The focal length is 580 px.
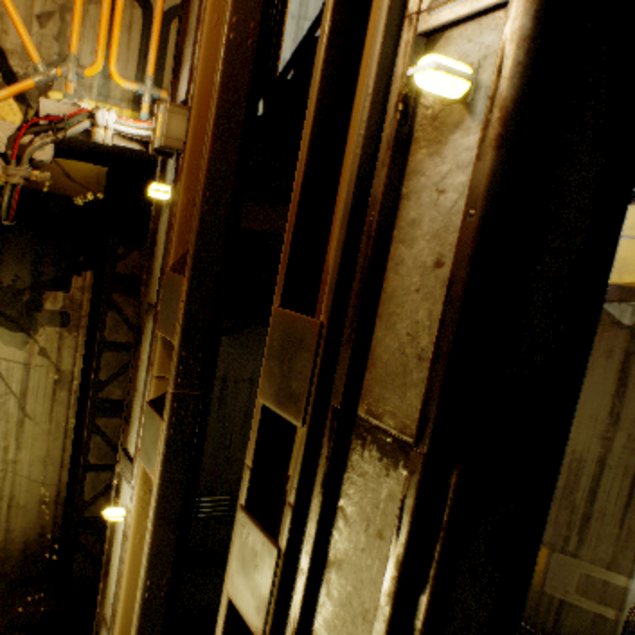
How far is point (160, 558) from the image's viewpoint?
13.6 ft

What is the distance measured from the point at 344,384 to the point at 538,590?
22.0 feet

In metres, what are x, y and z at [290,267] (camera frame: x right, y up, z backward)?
(-0.15, 0.24, -2.79)

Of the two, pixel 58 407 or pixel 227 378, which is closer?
pixel 58 407

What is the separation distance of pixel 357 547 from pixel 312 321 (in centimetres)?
93

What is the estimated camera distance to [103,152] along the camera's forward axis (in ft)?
17.3

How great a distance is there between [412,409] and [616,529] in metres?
6.49

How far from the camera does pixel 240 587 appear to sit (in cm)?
280

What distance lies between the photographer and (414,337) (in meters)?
2.13

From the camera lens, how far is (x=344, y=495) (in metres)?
2.36

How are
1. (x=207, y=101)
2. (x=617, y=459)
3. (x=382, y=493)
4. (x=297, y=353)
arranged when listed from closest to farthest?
(x=382, y=493)
(x=297, y=353)
(x=207, y=101)
(x=617, y=459)

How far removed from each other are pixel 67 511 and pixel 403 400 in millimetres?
6298

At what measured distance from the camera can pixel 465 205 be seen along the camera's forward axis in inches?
75.7

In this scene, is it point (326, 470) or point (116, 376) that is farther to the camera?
point (116, 376)

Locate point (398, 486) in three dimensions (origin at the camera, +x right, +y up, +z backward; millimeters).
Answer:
(271, -607, -2110)

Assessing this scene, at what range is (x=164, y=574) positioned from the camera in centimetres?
417

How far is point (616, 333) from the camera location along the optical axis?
7339 mm

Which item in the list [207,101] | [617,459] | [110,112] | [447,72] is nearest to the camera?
[447,72]

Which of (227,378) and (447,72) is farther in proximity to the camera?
(227,378)

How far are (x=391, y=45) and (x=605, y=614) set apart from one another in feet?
24.6

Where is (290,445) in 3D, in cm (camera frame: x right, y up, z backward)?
(-15, -65, -290)

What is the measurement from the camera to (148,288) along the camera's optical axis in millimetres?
4861

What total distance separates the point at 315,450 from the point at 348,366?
0.45 m
